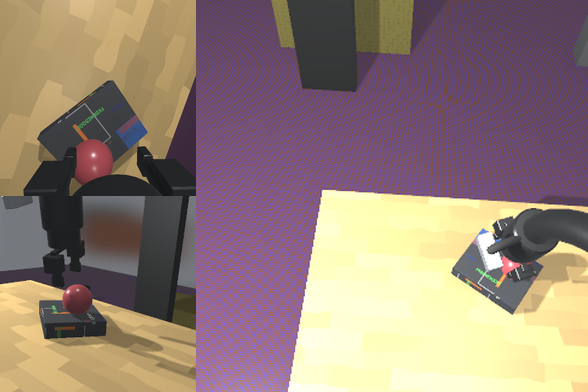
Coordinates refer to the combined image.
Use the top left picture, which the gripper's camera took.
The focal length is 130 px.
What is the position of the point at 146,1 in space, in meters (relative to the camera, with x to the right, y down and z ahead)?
(0.086, -0.169, 0.227)

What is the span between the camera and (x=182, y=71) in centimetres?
26.2

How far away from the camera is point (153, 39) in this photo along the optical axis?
23.8 cm

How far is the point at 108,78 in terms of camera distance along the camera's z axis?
8.89 inches

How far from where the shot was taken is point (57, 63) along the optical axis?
0.665 ft

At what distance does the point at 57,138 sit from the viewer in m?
0.186

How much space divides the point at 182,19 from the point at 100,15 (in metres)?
0.166

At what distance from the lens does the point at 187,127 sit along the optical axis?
1422 mm

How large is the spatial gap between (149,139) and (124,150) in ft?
0.241

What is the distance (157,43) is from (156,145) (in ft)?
0.662

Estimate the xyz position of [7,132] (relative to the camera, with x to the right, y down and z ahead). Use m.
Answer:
(-0.137, 0.052, 0.196)

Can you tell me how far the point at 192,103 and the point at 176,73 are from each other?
143.9 centimetres

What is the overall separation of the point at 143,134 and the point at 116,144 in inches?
1.99

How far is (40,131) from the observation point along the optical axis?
20.8 cm

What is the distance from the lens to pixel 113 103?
201 mm

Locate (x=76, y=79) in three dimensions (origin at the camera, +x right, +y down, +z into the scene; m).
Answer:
(-0.036, -0.031, 0.212)

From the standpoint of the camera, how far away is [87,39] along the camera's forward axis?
0.688 feet
